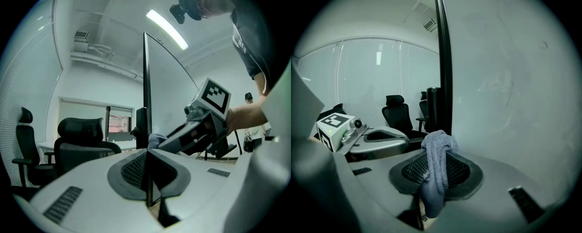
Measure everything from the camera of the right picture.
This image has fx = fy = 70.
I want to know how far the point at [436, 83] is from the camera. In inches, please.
About 65.5in from the camera.
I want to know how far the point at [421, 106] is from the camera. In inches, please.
About 53.7in from the camera.
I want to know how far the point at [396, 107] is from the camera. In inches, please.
About 41.3in from the camera.
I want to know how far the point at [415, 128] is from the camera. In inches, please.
About 59.5in from the camera.
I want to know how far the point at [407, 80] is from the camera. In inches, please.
About 46.6in from the camera.
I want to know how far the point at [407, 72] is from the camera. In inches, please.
About 44.7in from the camera.
